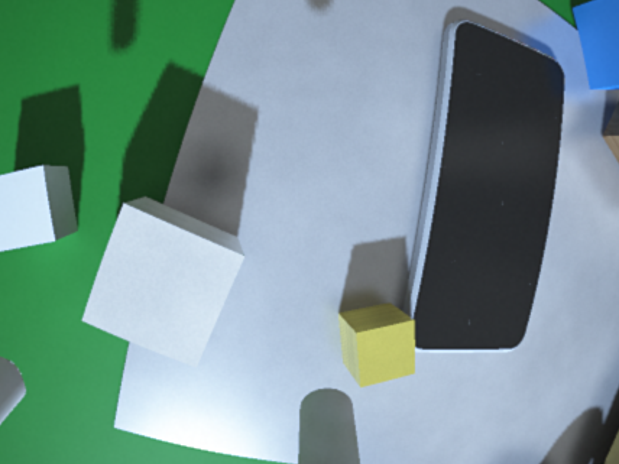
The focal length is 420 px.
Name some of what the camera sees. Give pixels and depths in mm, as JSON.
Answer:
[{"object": "cube", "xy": [378, 343], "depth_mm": 149}, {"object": "block", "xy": [164, 279], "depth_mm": 115}, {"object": "phone", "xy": [486, 192], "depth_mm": 168}]

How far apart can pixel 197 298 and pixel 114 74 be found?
0.092 meters

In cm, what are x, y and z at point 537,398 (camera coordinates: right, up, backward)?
(13.2, -9.5, -20.4)

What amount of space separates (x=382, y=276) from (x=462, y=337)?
0.156 feet

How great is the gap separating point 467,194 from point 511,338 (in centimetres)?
7.6

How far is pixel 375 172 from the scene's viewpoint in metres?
0.164

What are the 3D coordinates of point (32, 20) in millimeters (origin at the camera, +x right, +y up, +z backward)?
(-110, 85, -127)

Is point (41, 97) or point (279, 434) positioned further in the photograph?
point (279, 434)

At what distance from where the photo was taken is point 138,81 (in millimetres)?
142

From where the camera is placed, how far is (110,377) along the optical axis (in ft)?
0.504

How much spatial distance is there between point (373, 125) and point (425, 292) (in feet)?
0.234

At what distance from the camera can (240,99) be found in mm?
149

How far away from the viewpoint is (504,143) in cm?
16.7

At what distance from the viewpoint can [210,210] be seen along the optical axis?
15.2 centimetres

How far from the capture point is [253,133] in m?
0.152

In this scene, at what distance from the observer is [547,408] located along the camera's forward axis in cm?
20.8
